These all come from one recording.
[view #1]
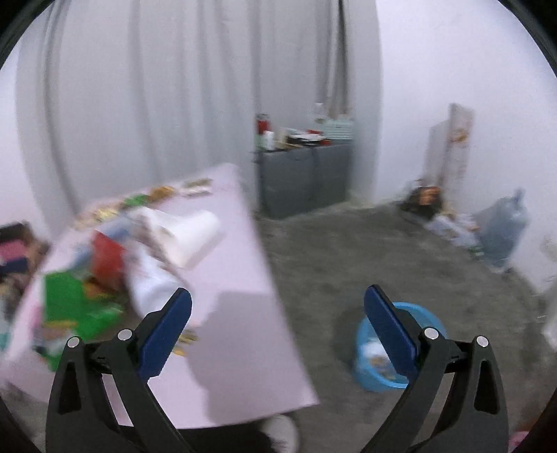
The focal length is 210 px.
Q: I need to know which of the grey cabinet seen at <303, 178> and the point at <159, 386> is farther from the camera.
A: The grey cabinet seen at <303, 178>
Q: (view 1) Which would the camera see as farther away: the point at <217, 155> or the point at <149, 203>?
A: The point at <217, 155>
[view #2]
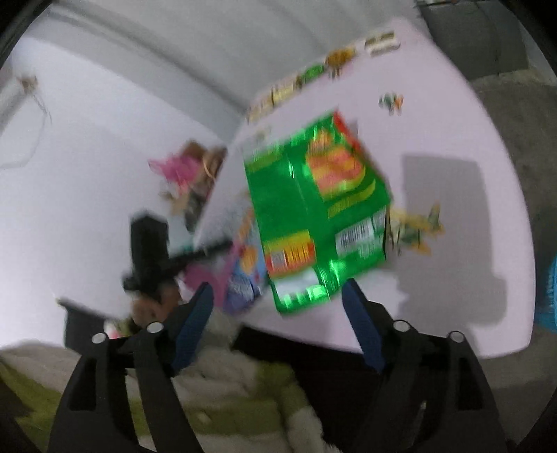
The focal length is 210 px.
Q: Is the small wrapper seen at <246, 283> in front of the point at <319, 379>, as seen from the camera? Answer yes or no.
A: No
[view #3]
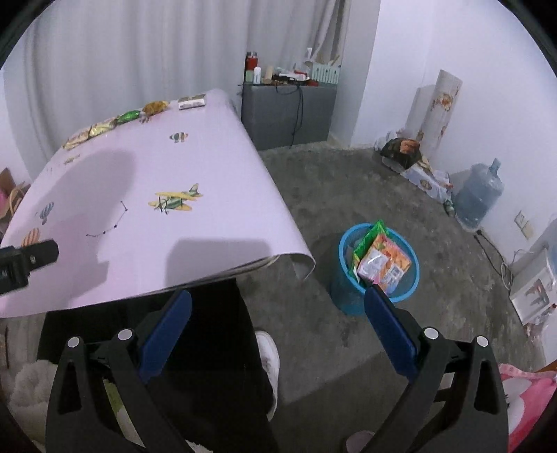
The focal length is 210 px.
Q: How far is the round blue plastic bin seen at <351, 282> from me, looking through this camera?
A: About 47.7 cm
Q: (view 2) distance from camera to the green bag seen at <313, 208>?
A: About 22.0 cm
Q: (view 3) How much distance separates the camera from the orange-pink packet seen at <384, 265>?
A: About 52.0 cm
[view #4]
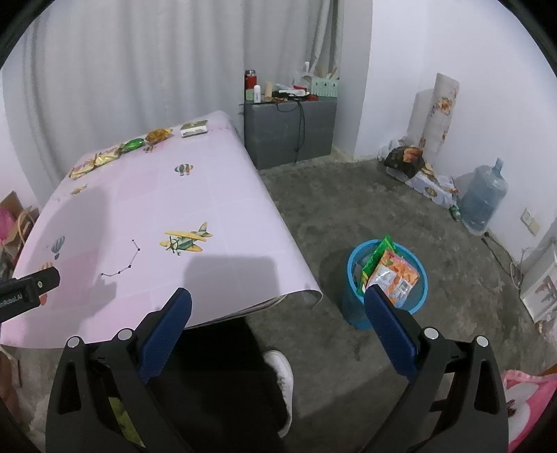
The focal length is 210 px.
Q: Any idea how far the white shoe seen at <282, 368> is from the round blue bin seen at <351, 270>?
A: About 32.6 cm
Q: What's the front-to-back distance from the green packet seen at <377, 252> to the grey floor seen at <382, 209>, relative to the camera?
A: About 46.7 cm
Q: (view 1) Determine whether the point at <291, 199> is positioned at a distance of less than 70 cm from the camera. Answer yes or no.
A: No
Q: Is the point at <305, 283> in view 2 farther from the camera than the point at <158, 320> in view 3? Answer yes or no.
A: Yes
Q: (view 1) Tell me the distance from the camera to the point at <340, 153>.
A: About 116.9 cm
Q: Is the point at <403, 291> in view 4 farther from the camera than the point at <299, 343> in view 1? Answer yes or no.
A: No
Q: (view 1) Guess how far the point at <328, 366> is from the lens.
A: About 58.1 cm
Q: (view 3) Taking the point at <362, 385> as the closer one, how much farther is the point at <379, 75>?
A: About 47.9 cm
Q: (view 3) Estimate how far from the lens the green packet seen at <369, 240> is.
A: About 56.5 cm
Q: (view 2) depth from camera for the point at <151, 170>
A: About 141.1 cm
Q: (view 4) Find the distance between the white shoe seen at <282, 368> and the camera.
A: About 48.8 cm
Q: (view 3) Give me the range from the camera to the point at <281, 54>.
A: About 104.5 cm
